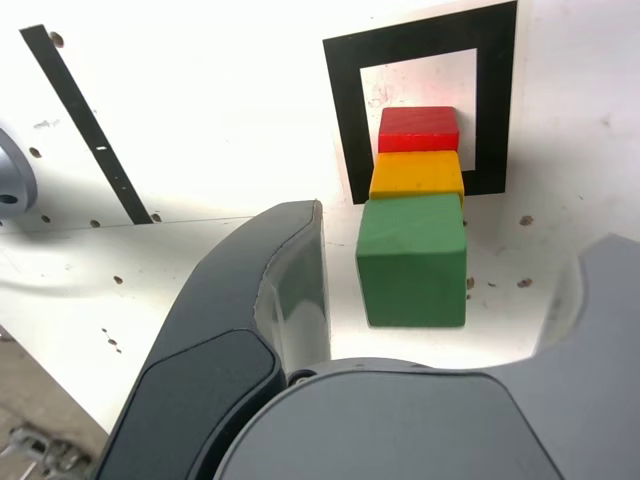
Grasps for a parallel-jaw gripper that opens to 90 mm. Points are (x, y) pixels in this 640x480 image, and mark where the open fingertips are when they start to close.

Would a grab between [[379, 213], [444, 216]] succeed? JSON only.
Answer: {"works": false, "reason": "too_narrow"}

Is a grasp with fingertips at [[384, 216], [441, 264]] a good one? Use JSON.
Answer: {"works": false, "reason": "too_narrow"}

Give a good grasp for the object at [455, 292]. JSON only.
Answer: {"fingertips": [[335, 234], [488, 244]]}

